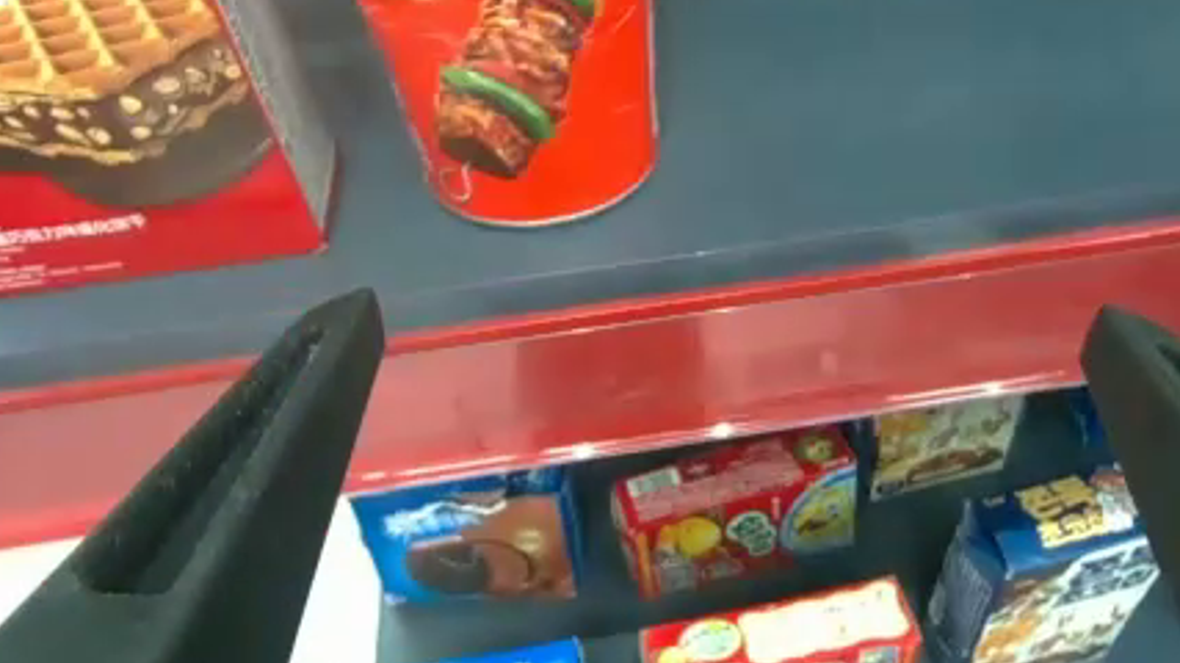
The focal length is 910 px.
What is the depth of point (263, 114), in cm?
20.3
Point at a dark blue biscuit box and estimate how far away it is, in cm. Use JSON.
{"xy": [473, 537], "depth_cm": 55.8}
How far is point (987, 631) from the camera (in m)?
0.485
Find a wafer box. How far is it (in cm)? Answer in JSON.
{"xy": [42, 81], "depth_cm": 18.3}
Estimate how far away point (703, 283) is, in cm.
22.1
